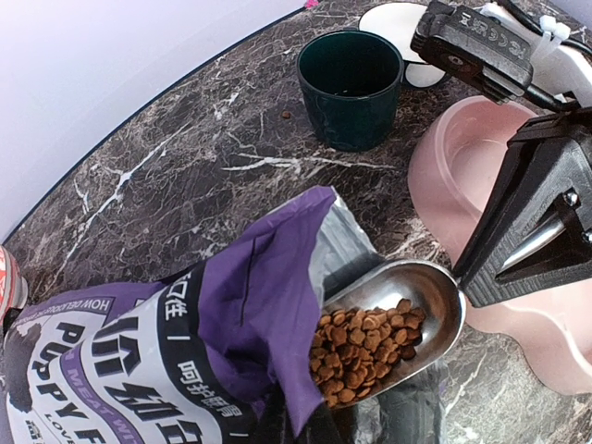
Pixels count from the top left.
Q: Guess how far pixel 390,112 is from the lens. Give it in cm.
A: It's roughly 25.0 cm from the lens.
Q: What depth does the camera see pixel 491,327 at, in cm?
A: Looks like 20.6 cm.
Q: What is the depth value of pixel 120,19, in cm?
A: It's 29.2 cm away.
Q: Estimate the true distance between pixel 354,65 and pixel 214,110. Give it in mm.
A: Estimated: 171 mm.
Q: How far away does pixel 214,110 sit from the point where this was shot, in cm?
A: Estimated at 35.2 cm.
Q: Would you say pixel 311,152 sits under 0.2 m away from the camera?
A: no
